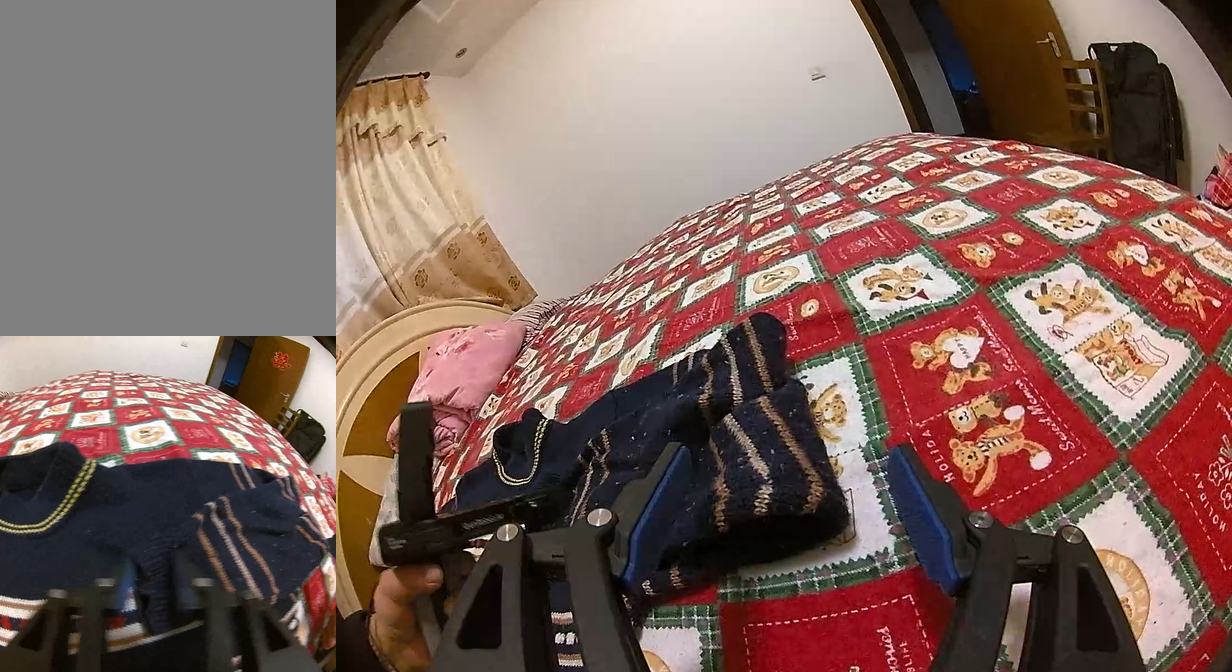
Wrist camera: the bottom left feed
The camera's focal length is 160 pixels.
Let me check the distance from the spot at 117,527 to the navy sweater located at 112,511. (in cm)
Approximately 1.4cm.
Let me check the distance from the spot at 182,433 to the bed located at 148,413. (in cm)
Approximately 9.3cm.
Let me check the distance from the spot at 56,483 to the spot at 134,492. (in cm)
Approximately 6.9cm.
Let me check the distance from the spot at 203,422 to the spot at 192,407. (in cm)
Approximately 12.3cm.
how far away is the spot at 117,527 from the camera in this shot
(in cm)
Approximately 10.6cm.
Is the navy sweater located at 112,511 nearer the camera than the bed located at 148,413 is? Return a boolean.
True
